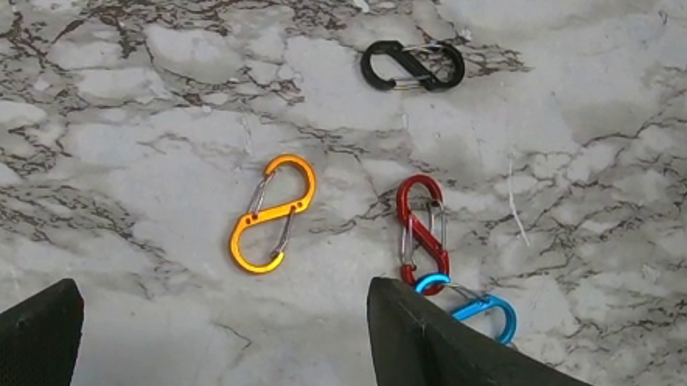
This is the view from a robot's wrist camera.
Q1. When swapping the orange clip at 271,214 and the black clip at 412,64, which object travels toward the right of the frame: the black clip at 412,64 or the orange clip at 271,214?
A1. The orange clip.

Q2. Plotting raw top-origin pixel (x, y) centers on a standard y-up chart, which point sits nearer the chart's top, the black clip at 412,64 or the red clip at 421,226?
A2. The red clip.

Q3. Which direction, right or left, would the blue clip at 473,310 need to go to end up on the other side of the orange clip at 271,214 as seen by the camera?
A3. Left.

